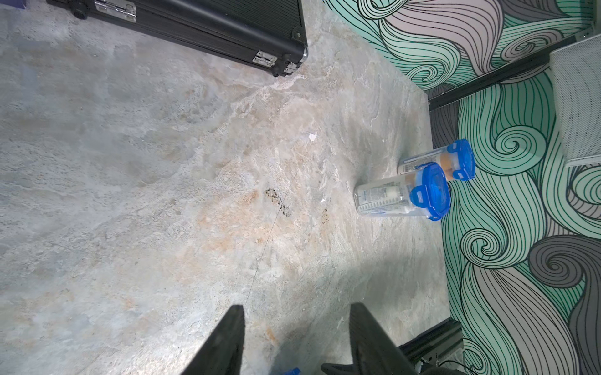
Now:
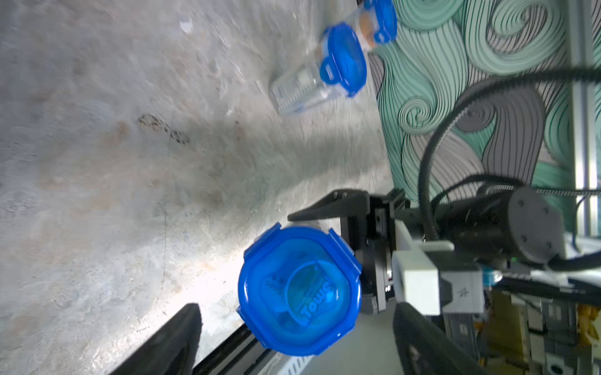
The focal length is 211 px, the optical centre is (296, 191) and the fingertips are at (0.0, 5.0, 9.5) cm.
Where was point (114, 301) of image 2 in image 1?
[197, 334]
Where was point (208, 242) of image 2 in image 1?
[277, 308]
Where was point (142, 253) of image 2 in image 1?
[231, 298]
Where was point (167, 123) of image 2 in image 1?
[281, 198]
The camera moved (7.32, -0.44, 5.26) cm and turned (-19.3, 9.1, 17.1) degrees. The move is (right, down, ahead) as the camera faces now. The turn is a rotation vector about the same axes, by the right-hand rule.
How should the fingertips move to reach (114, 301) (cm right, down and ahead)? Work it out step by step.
Match in image 1: (197, 334)
Lens distortion: small
Corrected for the turn = (197, 334) rotated by (19.3, -9.1, -17.1) degrees = (208, 277)
Shift in x = 208 − 114 = 94 px
Pixels from centre = 208 − 296 = -88 px
Depth = (focal length × move right − pixels from centre × move ahead) / shift = (211 × 7.32 − (-88) × 5.26) / 94 = (1544.52 − (-462.88)) / 94 = 2007.4 / 94 = 21.4 cm
Right of the camera ≈ -18.6 cm
Down from the camera ≈ 10.4 cm
Offset = (right, down, depth) − fingertips = (-18.6, 10.4, 21.4) − (0.0, 5.0, 9.5) = (-18.6, 5.4, 11.9) cm
Between the fingers? no
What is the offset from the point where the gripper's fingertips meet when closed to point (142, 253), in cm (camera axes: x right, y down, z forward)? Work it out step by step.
Match in image 1: (231, 298)
Lens distortion: small
Corrected for the turn = (231, 298) rotated by (19.3, -9.1, -17.1) degrees = (225, 240)
Shift in x = 225 − 142 = 83 px
Pixels from centre = 225 − 296 = -71 px
Depth = (focal length × move right − pixels from centre × move ahead) / shift = (211 × 7.32 − (-71) × 5.26) / 83 = (1544.52 − (-373.46)) / 83 = 1917.98 / 83 = 23.1 cm
Right of the camera ≈ -16.9 cm
Down from the camera ≈ 6.3 cm
Offset = (right, down, depth) − fingertips = (-16.9, 6.3, 23.1) − (0.0, 5.0, 9.5) = (-16.9, 1.3, 13.6) cm
Between the fingers? no
